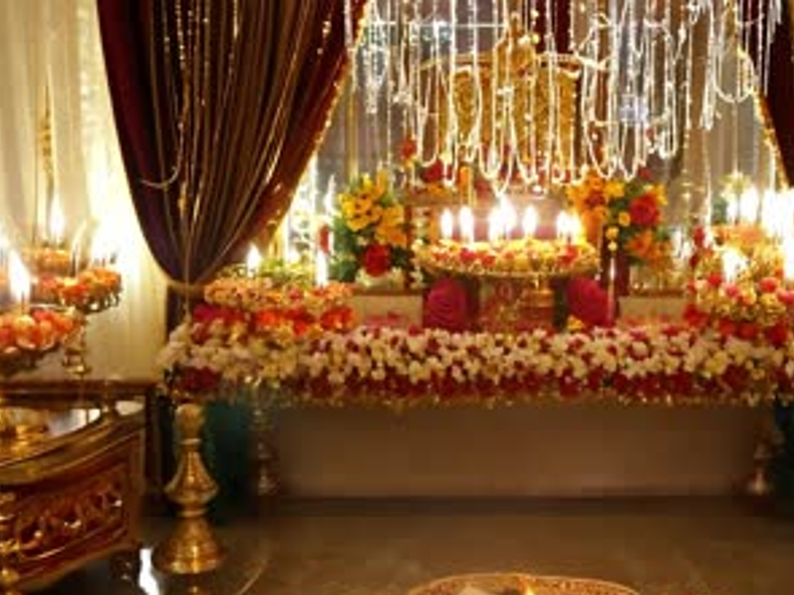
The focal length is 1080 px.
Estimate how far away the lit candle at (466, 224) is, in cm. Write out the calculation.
Edge pixels: (465, 205), (468, 242)
Real span ≈ 15.8 cm
Span in pixels = √((468 − 465)² + (242 − 205)²) = 37 px
Distance from the camera = focal length × real span ÷ span in pixels = 1080 × 15.8 ÷ 37 = 461.2 cm
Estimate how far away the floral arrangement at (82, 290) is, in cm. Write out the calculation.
Edge pixels: (32, 298), (122, 282)
Real span ≈ 33.4 cm
Span in pixels = √((122 − 32)² + (298 − 282)²) = 91 px
Distance from the camera = focal length × real span ÷ span in pixels = 1080 × 33.4 ÷ 91 = 396.4 cm
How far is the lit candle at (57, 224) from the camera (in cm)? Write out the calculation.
Edge pixels: (57, 197), (57, 245)
Real span ≈ 20.2 cm
Span in pixels = 245 − 197 = 48 px
Distance from the camera = focal length × real span ÷ span in pixels = 1080 × 20.2 ÷ 48 = 454.5 cm
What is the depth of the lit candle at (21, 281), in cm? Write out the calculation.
Edge pixels: (18, 252), (21, 305)
Real span ≈ 15.9 cm
Span in pixels = √((21 − 18)² + (305 − 252)²) = 53 px
Distance from the camera = focal length × real span ÷ span in pixels = 1080 × 15.9 ÷ 53 = 324.0 cm
